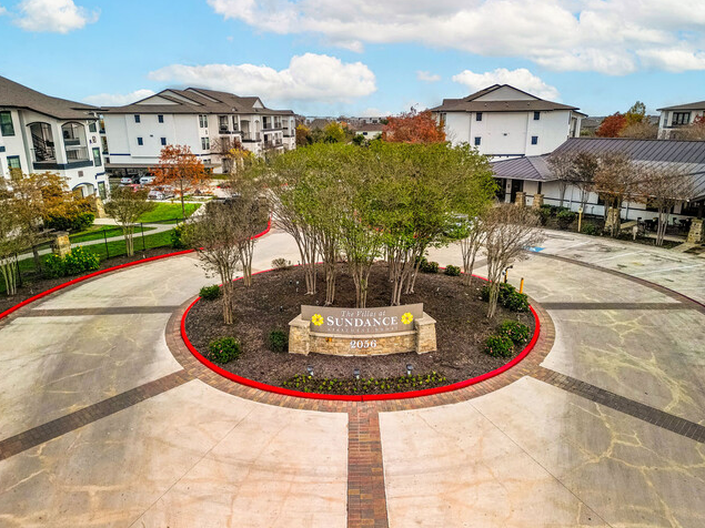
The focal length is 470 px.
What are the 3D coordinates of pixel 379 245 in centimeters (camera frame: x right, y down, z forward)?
(77, -53, 1339)

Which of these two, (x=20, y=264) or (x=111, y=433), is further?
(x=20, y=264)

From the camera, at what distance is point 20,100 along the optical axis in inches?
1272

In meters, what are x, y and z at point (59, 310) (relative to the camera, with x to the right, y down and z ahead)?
(-10.83, 1.70, 17.28)

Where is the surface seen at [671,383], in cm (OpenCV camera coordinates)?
(849, 318, 1234)

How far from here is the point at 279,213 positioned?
1820cm

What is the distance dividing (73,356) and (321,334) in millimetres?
7351

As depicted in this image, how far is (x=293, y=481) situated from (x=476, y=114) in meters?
51.0

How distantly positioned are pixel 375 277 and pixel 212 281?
288 inches

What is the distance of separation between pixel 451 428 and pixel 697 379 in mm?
7443

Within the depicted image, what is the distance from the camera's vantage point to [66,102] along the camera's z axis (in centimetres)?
3989

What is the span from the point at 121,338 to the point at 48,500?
6.97 meters

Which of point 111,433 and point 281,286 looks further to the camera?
point 281,286

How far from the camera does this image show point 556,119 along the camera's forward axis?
50.1 meters

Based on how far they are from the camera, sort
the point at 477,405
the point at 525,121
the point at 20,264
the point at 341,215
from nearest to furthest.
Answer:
the point at 477,405
the point at 341,215
the point at 20,264
the point at 525,121

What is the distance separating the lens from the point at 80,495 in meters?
8.63

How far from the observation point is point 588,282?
812 inches

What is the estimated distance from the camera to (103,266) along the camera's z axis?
2250 centimetres

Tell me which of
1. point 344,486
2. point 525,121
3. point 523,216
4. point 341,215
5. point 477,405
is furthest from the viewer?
point 525,121

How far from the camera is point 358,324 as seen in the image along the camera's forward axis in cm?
1332

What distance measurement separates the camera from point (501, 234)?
1661cm

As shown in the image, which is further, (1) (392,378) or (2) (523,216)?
(2) (523,216)

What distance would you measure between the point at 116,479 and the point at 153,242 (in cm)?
2038
